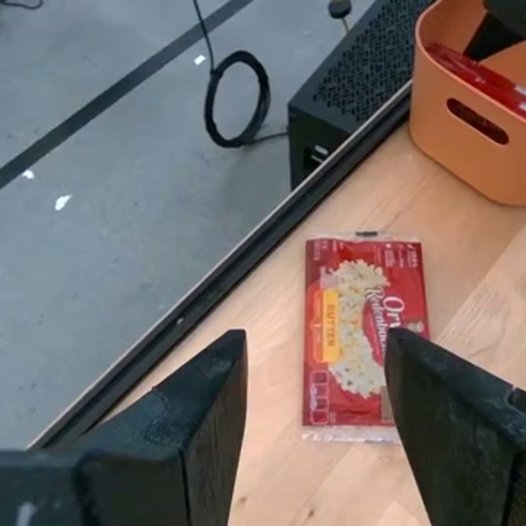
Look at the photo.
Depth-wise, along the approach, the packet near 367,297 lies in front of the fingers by 27.0 centimeters.
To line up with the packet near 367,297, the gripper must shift right.
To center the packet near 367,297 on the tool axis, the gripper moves 6.1 centimeters to the right and 10.4 centimeters down.
